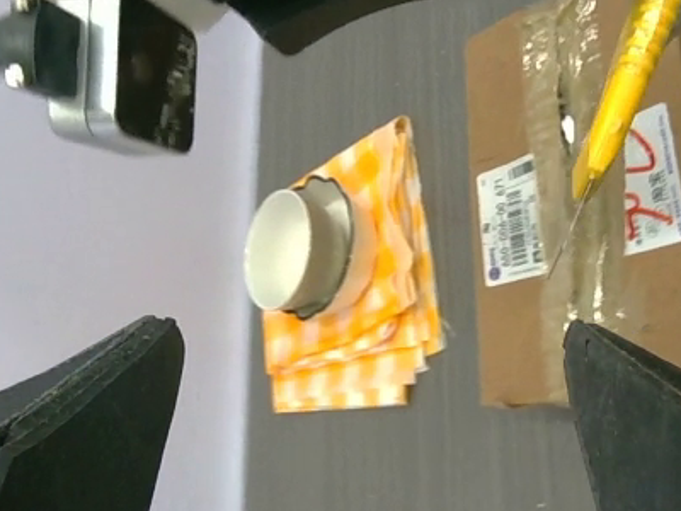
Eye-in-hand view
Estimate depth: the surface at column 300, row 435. 27.7 in
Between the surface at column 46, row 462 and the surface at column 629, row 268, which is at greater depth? the surface at column 629, row 268
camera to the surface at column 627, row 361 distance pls 4.5 in
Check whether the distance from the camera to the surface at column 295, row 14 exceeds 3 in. yes
